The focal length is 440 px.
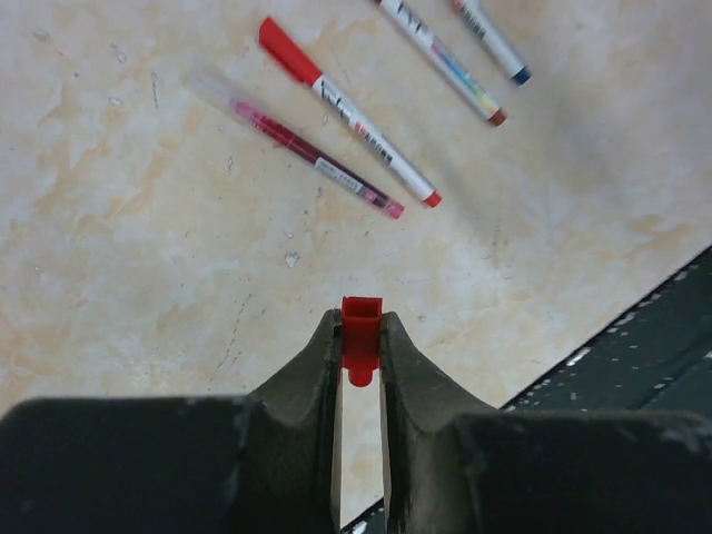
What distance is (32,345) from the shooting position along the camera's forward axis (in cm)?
24.3

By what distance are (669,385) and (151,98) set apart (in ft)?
1.27

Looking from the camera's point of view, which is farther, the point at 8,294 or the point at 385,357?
the point at 8,294

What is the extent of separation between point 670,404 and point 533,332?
0.12m

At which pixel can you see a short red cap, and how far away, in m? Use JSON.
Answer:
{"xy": [362, 323], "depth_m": 0.134}

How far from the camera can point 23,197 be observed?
0.23 metres

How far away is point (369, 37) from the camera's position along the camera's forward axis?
0.25 m

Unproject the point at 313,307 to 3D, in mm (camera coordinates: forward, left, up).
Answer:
(266, 30, -24)

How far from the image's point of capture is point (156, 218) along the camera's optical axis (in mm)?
246

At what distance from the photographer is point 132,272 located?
0.25 m

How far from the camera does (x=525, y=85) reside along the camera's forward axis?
271mm

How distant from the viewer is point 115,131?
0.778 feet

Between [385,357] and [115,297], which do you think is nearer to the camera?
[385,357]

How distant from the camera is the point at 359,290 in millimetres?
269

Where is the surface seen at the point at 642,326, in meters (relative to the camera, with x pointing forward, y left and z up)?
(0.301, -0.196, -0.041)

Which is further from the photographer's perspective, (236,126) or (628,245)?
(628,245)

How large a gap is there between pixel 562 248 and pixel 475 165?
0.08 m

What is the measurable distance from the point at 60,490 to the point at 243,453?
1.3 centimetres
